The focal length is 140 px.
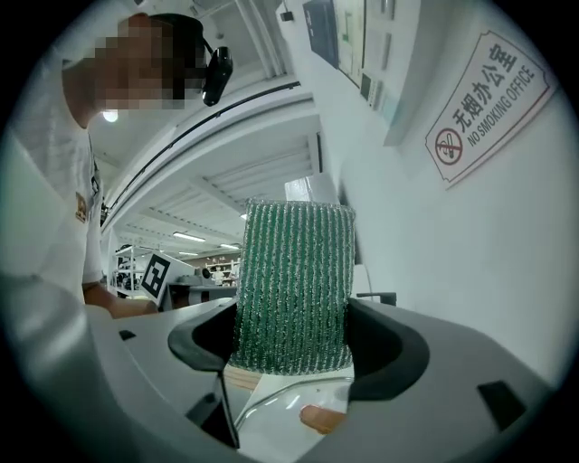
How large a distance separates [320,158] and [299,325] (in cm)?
209.2

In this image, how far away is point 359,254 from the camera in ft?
2.675

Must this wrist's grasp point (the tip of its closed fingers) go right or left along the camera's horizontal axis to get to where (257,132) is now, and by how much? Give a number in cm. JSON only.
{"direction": "left", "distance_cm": 34.9}

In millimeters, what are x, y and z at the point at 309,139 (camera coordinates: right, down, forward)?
(218, -1134, 1475)

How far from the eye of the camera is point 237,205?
2958 mm

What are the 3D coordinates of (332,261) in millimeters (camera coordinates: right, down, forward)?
(25, 18, 81)

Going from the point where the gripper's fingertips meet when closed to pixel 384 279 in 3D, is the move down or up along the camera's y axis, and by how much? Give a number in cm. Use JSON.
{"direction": "down", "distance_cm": 14.9}

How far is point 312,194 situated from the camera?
0.916 meters

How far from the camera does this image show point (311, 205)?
0.091 metres

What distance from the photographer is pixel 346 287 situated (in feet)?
0.254

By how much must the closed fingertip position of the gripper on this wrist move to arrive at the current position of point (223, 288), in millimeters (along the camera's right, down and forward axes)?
(-73, 12, 34)

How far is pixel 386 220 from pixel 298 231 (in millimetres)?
492

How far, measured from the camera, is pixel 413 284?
0.302m

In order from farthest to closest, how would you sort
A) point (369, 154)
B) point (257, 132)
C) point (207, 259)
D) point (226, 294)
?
point (207, 259), point (257, 132), point (369, 154), point (226, 294)

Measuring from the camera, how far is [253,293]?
0.249ft

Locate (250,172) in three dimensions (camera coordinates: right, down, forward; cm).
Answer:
(-70.1, -100.6, 212.2)

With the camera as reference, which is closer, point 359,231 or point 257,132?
point 359,231

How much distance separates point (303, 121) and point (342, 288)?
1.557 m

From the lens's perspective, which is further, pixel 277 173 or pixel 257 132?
pixel 277 173

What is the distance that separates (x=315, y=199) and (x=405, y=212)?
2.070ft

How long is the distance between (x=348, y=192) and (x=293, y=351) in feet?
3.031

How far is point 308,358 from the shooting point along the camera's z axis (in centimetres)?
6.4

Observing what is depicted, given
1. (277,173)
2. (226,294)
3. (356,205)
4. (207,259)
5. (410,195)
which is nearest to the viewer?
(226,294)

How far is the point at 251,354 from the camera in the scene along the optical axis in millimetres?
65

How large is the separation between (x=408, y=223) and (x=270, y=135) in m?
1.482

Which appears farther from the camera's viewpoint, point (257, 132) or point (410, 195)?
point (257, 132)

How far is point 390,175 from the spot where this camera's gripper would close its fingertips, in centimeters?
46.3
